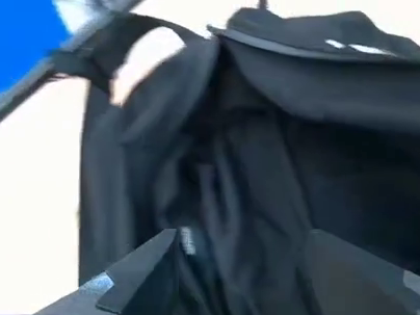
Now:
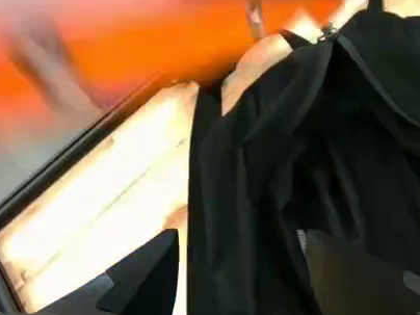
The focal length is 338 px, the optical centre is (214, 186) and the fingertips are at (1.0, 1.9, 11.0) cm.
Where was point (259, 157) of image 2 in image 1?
[141, 154]
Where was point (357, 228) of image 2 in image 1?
[233, 226]
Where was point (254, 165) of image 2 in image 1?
[136, 164]
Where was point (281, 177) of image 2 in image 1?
[165, 175]
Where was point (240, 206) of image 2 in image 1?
[123, 206]
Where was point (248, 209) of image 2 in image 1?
[131, 209]
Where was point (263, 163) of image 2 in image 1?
[146, 162]
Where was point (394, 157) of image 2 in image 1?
[275, 152]
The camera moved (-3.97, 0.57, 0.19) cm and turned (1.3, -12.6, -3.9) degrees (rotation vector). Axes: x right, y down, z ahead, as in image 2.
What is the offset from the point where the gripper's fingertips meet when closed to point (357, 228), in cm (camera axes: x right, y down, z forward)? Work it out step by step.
Same point in image 1: (233, 226)
Lens distortion: small
With the camera's turn undone = (233, 226) rotated by (-1.3, 12.6, 3.9) degrees = (307, 239)
Shift in x = 307 - 357 = -50 px
Pixels from centre = 307 - 214 = 93 px
Depth = (focal length * move right - pixels from centre * move ahead) / shift = (338 * (-3.97) - 93 * 0.19) / (-50) = (-1341.86 - 17.67) / (-50) = -1359.53 / (-50) = 27.2 cm
Right of the camera = (x - centre x) * depth / focal length = (357 - 214) * 27.2 / 338 = 11.5 cm
Down from the camera = (y - centre y) * depth / focal length = (228 - 186) * 27.2 / 338 = 3.4 cm
From the fingertips = (right, down, depth) - fingertips = (11.5, 3.4, 27.2) - (1.0, 1.9, 11.0) = (10.5, 1.5, 16.2) cm
Would closing now pinch that exact spot? no
